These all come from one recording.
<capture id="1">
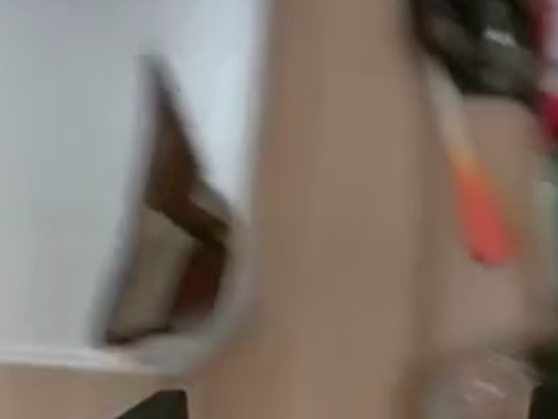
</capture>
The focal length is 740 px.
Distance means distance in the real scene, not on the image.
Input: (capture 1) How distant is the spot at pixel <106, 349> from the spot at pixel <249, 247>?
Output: Around 9.4 centimetres.
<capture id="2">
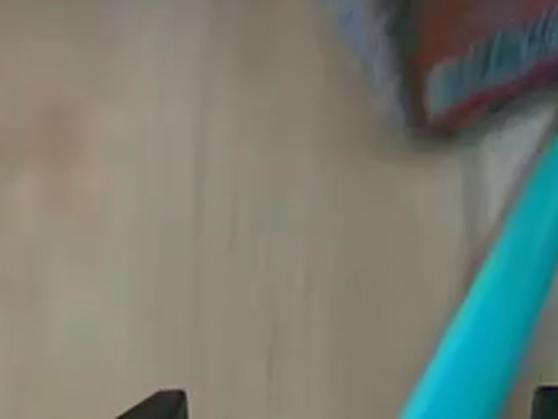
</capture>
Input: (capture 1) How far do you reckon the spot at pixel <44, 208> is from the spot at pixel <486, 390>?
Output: Around 19.3 centimetres.
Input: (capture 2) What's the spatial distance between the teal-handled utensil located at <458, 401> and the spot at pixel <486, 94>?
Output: Around 6.0 centimetres.
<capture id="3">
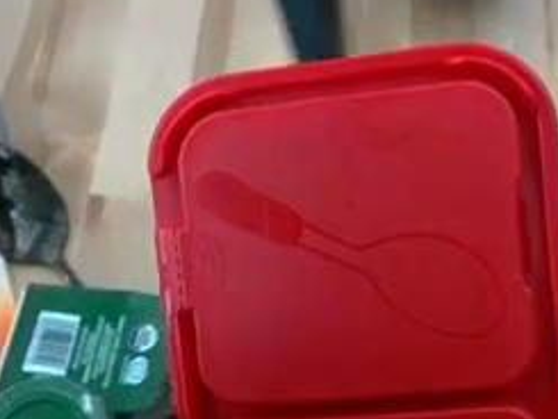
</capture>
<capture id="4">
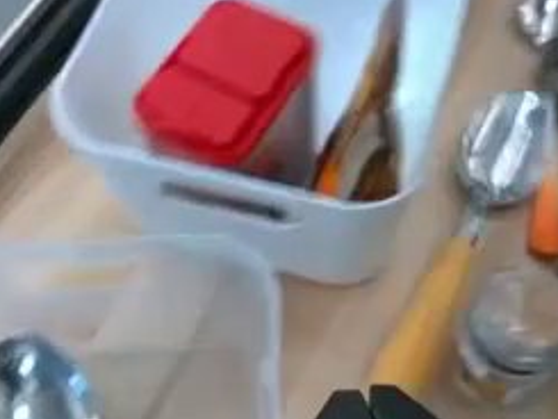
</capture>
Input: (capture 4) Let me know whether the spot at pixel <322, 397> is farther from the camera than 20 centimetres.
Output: Yes.
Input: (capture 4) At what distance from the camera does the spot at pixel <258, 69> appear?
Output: Around 26.3 centimetres.
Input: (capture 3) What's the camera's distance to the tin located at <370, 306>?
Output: Around 8.2 centimetres.
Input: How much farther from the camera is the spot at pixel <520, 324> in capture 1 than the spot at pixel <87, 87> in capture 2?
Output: 11.6 centimetres.
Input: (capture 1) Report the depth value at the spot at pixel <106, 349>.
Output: Around 22.1 centimetres.
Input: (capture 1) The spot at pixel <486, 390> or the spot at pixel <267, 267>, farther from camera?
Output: The spot at pixel <267, 267>.
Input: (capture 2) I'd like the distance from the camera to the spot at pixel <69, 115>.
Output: Around 16.8 centimetres.
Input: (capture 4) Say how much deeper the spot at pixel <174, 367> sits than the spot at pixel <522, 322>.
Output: Around 5.8 centimetres.
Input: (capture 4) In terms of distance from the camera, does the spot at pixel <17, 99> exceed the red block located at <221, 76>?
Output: Yes.
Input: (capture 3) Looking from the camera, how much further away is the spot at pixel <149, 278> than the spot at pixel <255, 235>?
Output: Around 29.6 centimetres.
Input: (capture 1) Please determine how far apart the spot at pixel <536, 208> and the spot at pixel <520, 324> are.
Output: Around 4.7 centimetres.
